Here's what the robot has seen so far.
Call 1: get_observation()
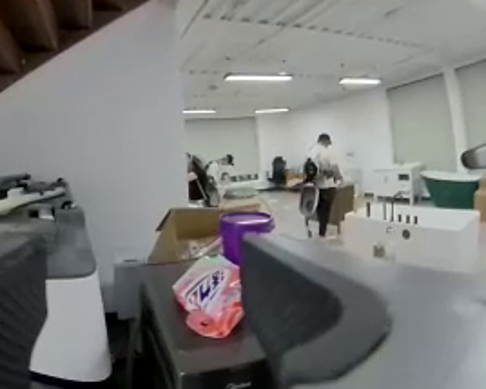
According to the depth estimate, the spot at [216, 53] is 11.2 ft from the camera.
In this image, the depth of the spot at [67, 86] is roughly 4.4 ft.
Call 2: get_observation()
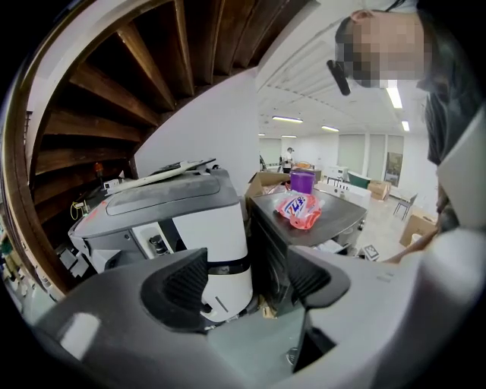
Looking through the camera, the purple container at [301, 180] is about 2.2 ft away.
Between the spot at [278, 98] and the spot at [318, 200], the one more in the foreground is the spot at [318, 200].
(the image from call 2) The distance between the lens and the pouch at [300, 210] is 1.5 ft.
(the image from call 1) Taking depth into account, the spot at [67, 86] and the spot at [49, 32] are 1.3 ft apart.
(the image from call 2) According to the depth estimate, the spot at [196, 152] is 4.4 ft from the camera.
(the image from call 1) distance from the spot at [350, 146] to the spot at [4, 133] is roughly 22.0 ft
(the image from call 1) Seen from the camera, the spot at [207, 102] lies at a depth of 17.2 ft.
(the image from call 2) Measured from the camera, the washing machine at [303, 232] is 1.4 ft away.
